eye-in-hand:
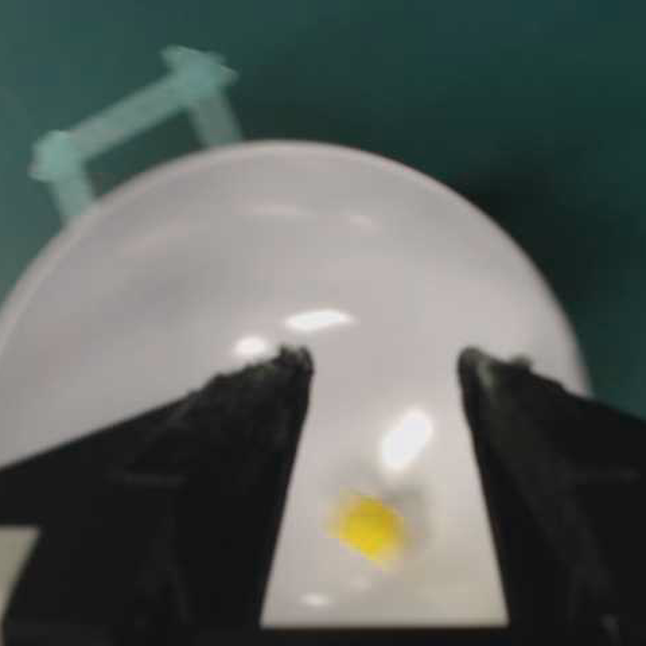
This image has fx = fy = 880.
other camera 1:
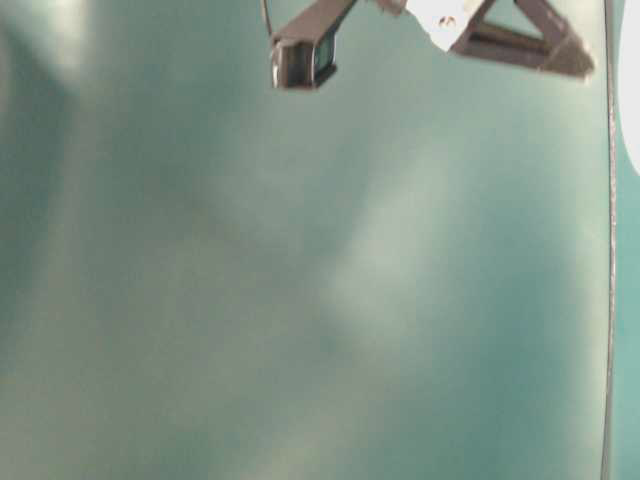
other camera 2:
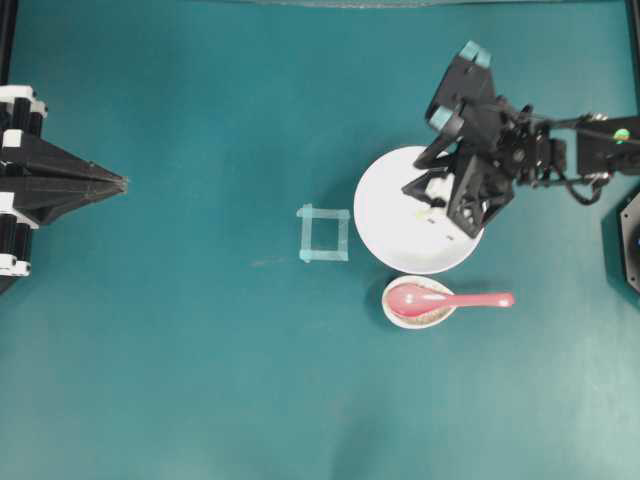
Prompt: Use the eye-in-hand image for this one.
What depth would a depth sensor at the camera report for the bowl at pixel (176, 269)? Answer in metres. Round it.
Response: 0.25 m.

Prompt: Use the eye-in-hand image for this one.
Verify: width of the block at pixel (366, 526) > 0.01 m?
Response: Yes.

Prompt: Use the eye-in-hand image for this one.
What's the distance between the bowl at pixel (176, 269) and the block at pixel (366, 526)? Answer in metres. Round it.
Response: 0.10 m.

